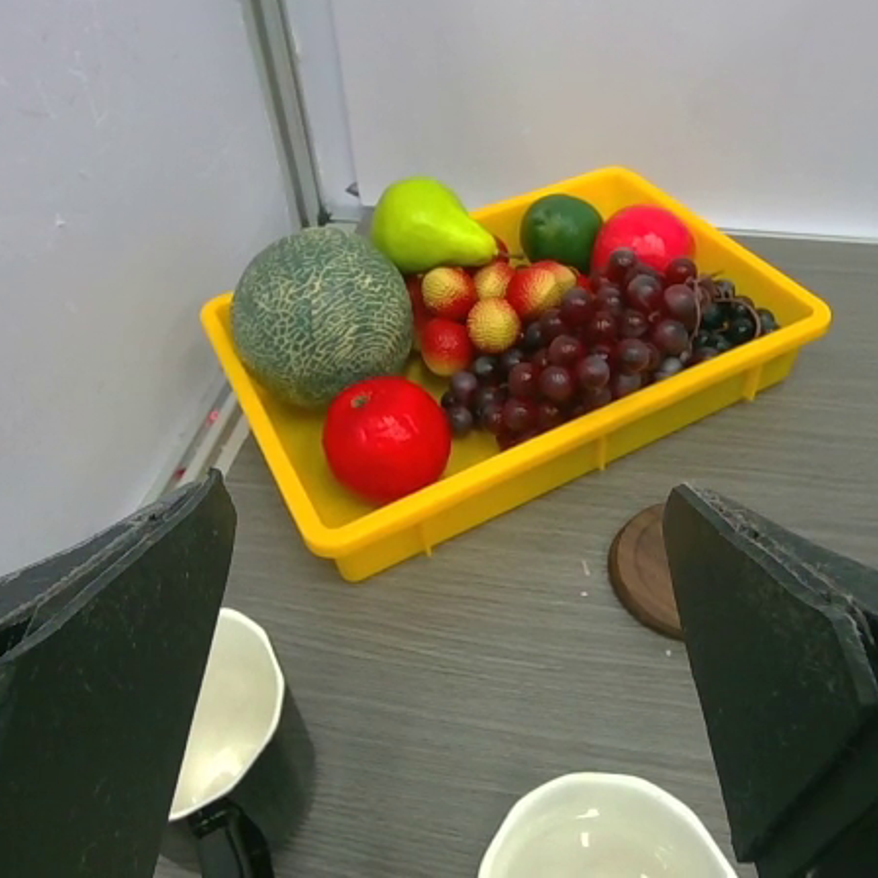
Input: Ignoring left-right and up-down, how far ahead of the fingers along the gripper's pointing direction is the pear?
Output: It's 13.6 inches.
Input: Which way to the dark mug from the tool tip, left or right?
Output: Left, judging by the image.
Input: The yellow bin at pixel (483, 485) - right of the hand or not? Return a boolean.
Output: true
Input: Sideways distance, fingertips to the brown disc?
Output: About 3.9 inches right.
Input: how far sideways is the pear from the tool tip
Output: Around 1.0 inches left.
